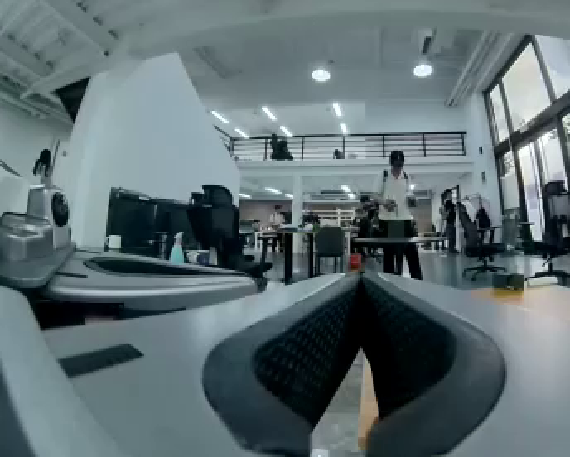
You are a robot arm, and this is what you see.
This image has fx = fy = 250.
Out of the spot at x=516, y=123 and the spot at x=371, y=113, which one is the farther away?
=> spot at x=371, y=113
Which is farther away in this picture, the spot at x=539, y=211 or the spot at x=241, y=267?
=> spot at x=539, y=211
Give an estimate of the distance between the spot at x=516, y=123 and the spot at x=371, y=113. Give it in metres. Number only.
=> 3.60
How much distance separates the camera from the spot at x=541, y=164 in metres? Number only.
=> 2.93
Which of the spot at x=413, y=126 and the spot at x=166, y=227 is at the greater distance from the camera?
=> spot at x=413, y=126
